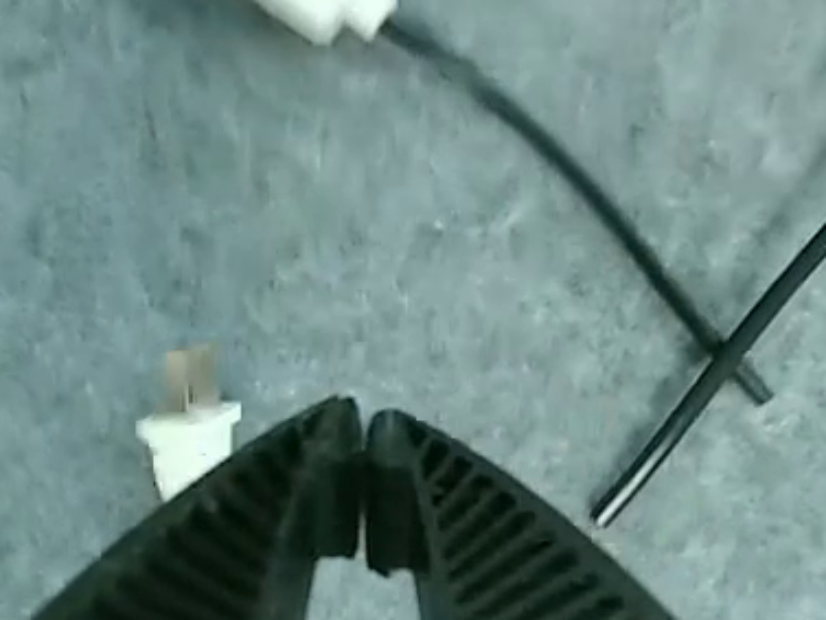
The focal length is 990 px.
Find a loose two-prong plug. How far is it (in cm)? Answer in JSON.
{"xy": [187, 432], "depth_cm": 21.4}
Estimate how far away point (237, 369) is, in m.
0.226
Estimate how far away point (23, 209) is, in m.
0.226
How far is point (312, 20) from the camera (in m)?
0.221
